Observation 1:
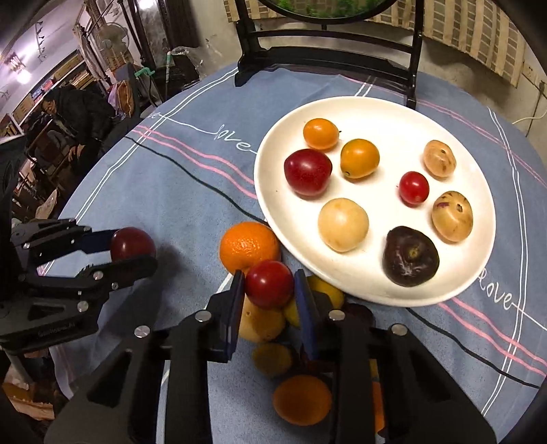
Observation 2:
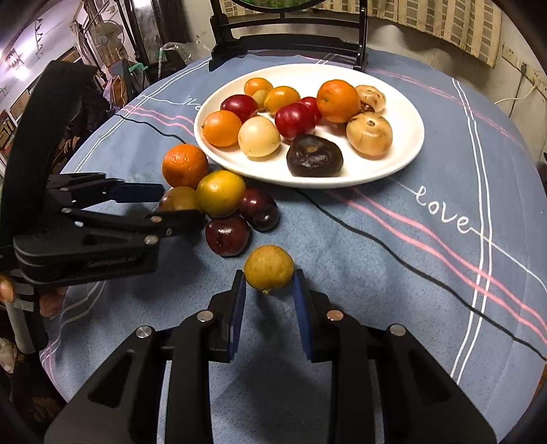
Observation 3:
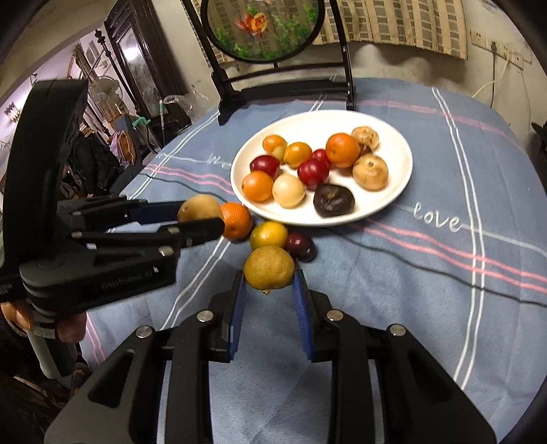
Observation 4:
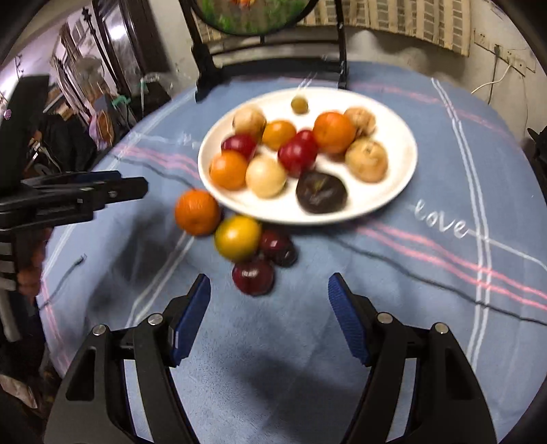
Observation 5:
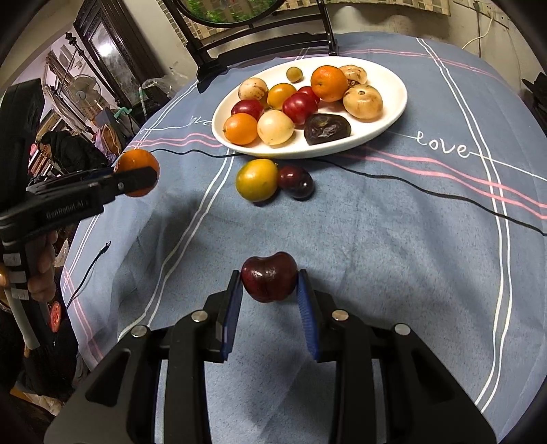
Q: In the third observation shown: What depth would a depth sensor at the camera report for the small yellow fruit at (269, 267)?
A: The distance from the camera to the small yellow fruit at (269, 267) is 11.0 centimetres.
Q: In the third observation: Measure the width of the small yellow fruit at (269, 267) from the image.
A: The real-world width of the small yellow fruit at (269, 267) is close to 2.9 centimetres.
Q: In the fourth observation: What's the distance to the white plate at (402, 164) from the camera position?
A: The estimated depth of the white plate at (402, 164) from the camera is 17.9 centimetres.
